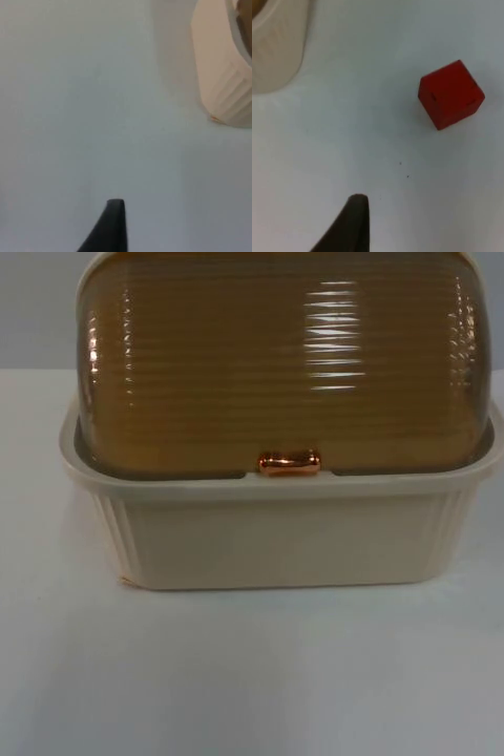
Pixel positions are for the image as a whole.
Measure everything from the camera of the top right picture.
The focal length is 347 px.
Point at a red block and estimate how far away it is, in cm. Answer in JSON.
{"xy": [450, 94], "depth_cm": 35.8}
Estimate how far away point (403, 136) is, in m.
0.398
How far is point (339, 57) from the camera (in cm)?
43.5
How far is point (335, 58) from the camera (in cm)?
43.5
